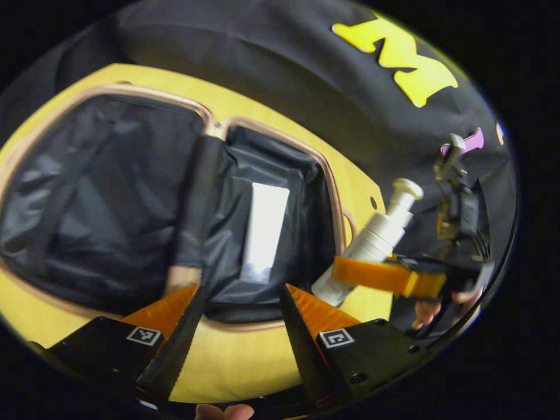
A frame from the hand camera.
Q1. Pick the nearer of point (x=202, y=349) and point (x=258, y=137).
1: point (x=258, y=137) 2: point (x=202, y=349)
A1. 2: point (x=202, y=349)

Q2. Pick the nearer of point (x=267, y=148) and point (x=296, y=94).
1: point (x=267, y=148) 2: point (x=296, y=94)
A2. 1: point (x=267, y=148)

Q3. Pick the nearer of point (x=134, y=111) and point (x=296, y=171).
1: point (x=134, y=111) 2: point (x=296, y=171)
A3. 1: point (x=134, y=111)

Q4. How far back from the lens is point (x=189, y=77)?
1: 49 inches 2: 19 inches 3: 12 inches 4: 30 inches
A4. 3: 12 inches

